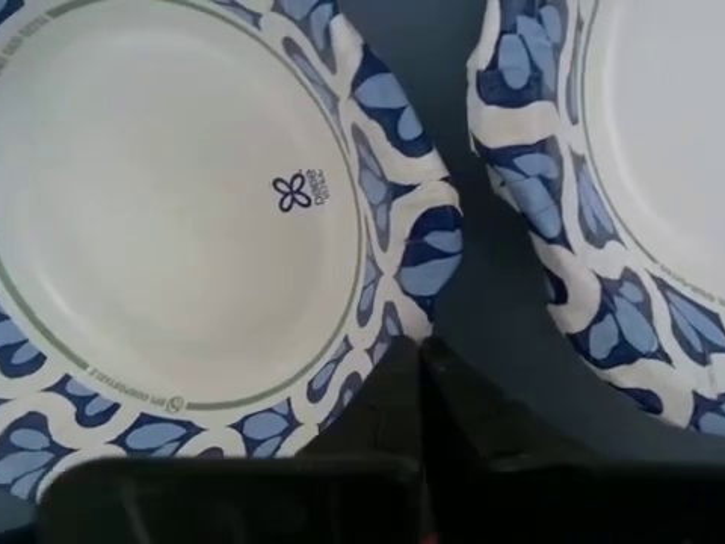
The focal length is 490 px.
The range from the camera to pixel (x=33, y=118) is 6.0 inches.
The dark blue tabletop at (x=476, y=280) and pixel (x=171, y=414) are 4.4 inches apart.
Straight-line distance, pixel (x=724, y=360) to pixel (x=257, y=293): 5.3 inches.
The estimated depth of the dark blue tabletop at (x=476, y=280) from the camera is 6.3 inches.
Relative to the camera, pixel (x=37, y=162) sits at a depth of 6.2 inches.
